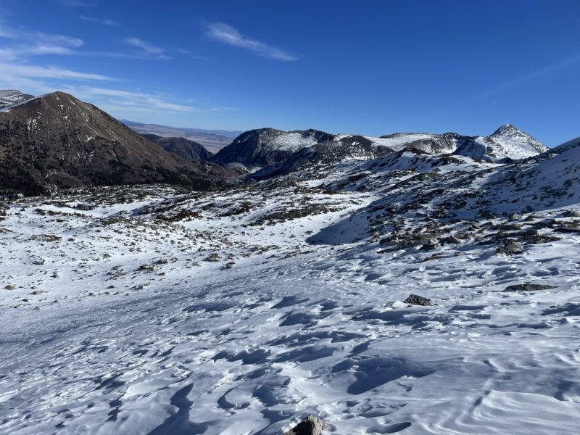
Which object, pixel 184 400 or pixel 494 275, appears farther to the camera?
pixel 494 275

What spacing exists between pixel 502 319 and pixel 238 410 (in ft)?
19.4

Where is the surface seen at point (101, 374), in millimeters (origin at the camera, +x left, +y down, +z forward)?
(4804, 3993, 8664)

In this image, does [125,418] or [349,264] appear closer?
[125,418]

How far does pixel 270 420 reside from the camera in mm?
4977

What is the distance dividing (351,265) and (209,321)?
734 cm

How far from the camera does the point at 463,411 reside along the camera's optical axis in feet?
13.8

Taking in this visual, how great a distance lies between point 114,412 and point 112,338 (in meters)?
6.29

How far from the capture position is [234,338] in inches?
375

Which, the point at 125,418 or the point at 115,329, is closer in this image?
the point at 125,418

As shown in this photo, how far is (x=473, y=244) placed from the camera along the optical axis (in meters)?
15.4

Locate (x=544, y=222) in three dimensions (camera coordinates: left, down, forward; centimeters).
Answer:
(-1289, 24, 1728)

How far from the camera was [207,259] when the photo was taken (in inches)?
1017

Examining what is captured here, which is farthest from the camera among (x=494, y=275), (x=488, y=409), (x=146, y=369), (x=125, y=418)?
(x=494, y=275)

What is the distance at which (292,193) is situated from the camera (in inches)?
2255

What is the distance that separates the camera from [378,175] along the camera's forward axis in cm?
7775

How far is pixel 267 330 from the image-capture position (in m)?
9.77

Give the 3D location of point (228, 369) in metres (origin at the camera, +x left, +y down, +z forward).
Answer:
(1.33, 3.29, 7.38)

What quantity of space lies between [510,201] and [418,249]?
18.6 metres

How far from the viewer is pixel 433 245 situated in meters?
16.2

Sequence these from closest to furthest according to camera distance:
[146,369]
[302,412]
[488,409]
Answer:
[488,409] < [302,412] < [146,369]

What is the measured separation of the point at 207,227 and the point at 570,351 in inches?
1560

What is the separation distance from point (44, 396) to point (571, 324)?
1138 cm
